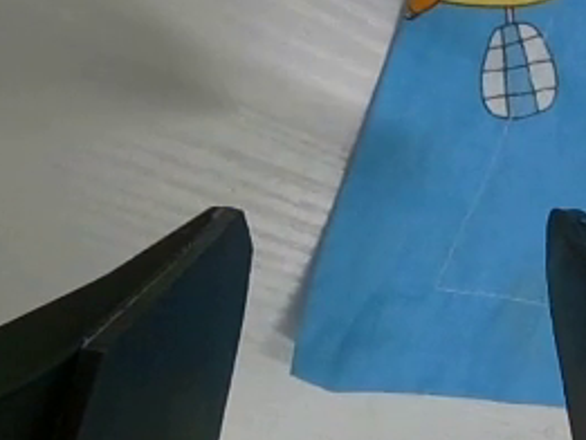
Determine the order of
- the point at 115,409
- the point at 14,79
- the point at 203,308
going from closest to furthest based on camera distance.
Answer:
the point at 115,409 → the point at 203,308 → the point at 14,79

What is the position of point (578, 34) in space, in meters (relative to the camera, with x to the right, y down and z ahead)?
(0.058, -0.037, 0.170)

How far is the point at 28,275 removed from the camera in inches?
7.29

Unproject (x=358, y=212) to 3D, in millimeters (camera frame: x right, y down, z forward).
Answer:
(14, -2, 186)

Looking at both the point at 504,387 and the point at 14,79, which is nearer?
the point at 14,79

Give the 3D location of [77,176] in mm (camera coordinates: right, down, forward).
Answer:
(-40, -9, 176)

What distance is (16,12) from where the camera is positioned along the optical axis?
0.160m

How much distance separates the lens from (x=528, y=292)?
0.657 feet

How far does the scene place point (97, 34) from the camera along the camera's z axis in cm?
16.3

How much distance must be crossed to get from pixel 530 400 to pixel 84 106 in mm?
126

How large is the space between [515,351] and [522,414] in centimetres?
2.0

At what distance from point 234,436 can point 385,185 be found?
7.0 centimetres

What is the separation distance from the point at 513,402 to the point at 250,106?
0.101 metres

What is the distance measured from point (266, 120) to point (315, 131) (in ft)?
0.033

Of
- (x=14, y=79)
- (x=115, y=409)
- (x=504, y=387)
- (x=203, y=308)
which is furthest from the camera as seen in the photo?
(x=504, y=387)

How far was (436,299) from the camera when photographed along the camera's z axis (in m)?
0.199

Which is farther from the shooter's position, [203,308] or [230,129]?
[230,129]

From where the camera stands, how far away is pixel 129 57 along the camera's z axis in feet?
0.543

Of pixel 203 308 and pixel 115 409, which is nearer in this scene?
pixel 115 409

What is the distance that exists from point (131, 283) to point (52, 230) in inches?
2.97

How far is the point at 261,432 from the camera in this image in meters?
0.211

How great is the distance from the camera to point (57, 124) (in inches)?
6.72

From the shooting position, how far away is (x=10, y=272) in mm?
185
